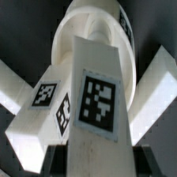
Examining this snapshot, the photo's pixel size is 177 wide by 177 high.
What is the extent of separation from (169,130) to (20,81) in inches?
9.75

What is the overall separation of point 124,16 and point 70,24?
0.206ft

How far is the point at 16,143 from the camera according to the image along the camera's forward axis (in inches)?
4.56

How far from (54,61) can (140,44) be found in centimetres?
10.6

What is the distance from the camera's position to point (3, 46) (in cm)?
20.5

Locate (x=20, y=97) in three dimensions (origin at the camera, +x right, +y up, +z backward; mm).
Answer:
(-115, -10, -209)

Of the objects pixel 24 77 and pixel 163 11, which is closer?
pixel 163 11

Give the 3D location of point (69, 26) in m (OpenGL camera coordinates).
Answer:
(-0.024, 0.041, -0.152)

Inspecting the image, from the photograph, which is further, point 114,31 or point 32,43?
point 32,43

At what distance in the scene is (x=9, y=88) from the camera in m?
0.205

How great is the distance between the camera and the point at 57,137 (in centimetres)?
12.8

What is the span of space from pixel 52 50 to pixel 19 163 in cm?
30.7

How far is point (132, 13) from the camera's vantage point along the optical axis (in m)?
0.141

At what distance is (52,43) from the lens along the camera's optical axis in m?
0.181

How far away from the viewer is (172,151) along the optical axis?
207mm

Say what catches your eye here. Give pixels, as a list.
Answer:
- seat disc [87,32]

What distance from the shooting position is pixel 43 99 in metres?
0.127

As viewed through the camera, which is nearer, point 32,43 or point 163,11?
point 163,11
